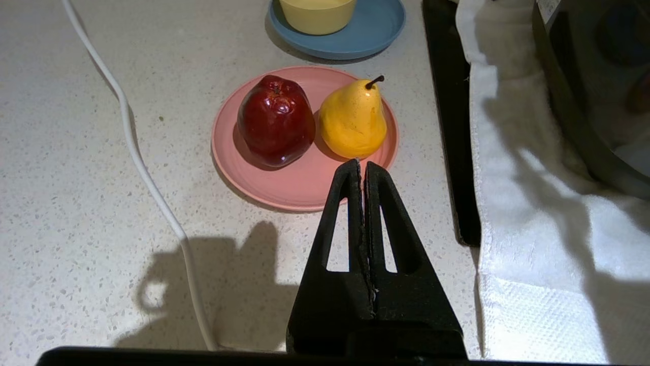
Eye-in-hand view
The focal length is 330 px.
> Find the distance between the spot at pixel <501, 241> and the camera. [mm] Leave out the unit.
323
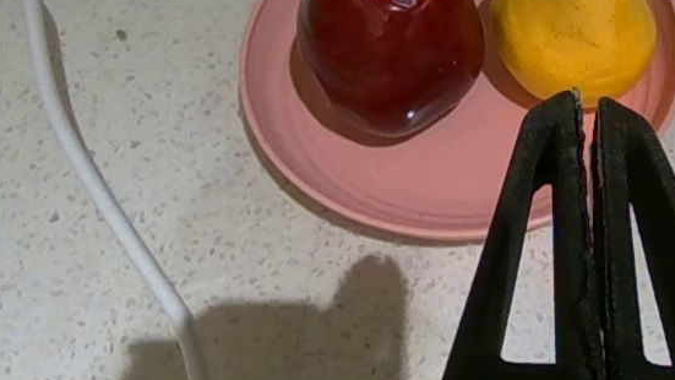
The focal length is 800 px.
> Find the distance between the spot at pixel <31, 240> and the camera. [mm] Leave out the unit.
379
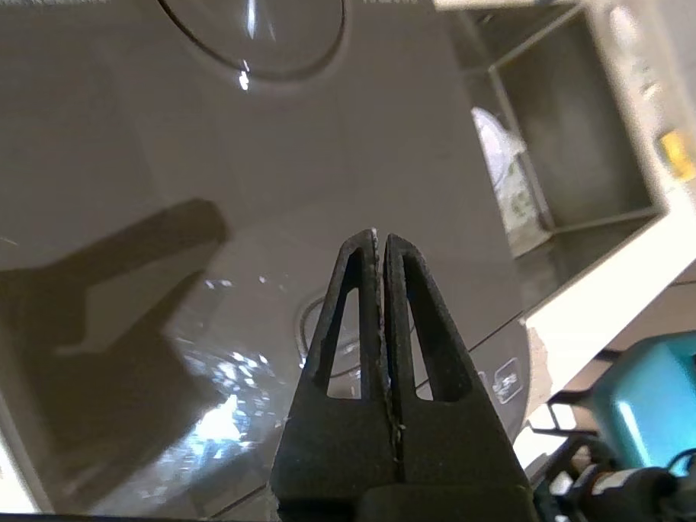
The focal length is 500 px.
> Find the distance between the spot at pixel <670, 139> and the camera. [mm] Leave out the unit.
917
